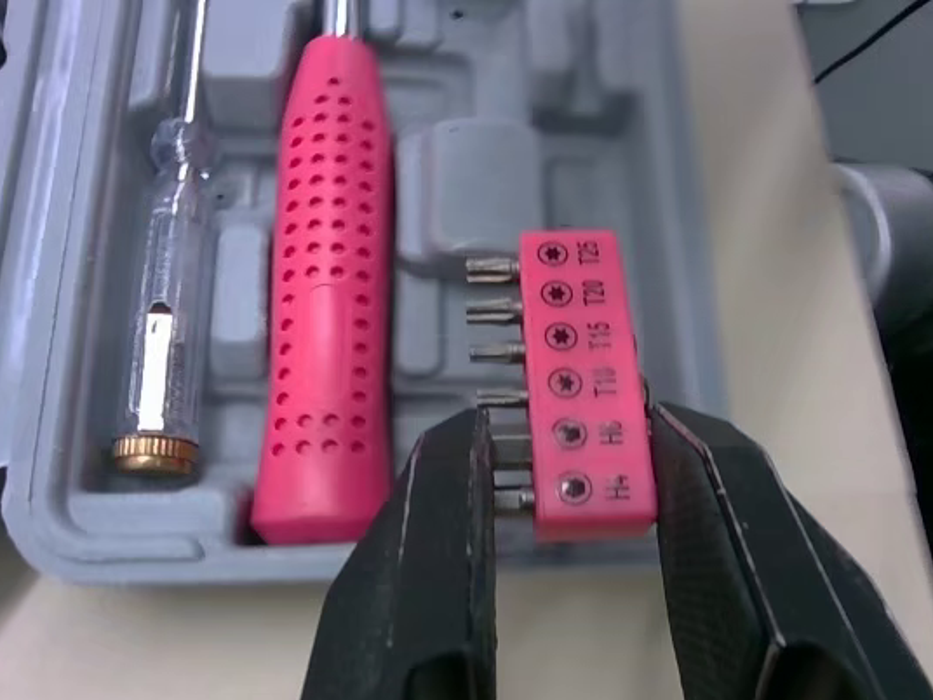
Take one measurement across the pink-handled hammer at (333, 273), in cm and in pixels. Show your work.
Physical size ≈ 2.1 cm
Edges: (271, 269), (391, 278)
Apparent size = √((391 − 271)² + (278 − 269)²) = 120 px
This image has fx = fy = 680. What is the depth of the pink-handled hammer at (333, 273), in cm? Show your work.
Depth = focal length × physical size ÷ apparent size = 680 × 2.1 ÷ 120 = 11.9 cm
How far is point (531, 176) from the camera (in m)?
0.13
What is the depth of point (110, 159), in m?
0.12
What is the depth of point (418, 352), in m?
0.13
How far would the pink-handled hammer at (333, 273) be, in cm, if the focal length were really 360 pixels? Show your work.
Depth = focal length × physical size ÷ apparent size = 360 × 2.1 ÷ 120 = 6.3 cm
